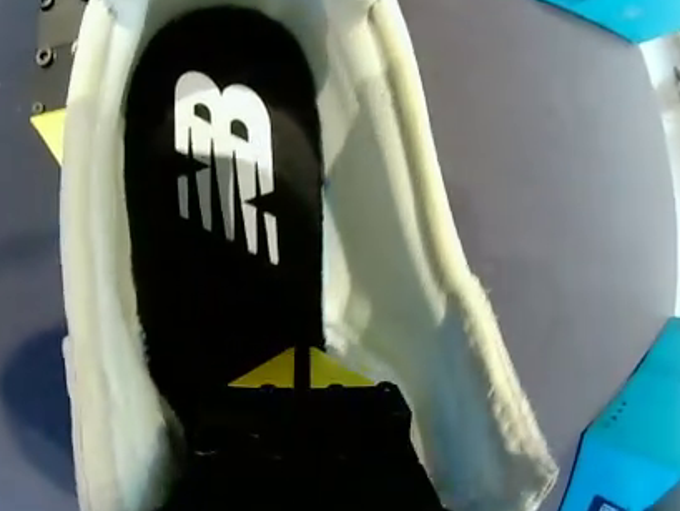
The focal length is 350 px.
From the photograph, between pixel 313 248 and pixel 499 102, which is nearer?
pixel 313 248

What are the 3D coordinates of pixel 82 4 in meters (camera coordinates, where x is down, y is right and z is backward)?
(-0.073, -0.074, -0.061)

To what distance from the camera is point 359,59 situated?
0.061 metres

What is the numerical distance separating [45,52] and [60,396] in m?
0.140

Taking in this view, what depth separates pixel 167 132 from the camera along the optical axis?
0.284 ft

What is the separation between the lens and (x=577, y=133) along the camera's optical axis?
0.216 metres

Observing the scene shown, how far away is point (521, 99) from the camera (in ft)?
0.623

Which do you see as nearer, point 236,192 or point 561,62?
point 236,192

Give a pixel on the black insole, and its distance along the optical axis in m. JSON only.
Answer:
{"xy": [223, 193], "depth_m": 0.095}

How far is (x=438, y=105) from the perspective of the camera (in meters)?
0.166

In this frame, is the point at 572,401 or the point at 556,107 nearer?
the point at 556,107

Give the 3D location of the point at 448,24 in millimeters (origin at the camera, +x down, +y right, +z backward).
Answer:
(-133, 68, -167)

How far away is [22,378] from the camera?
0.103 metres

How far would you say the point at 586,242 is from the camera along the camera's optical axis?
224mm

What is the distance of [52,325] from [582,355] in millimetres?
356

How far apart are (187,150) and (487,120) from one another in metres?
0.165

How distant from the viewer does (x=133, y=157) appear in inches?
3.31

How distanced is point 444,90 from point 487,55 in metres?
0.052
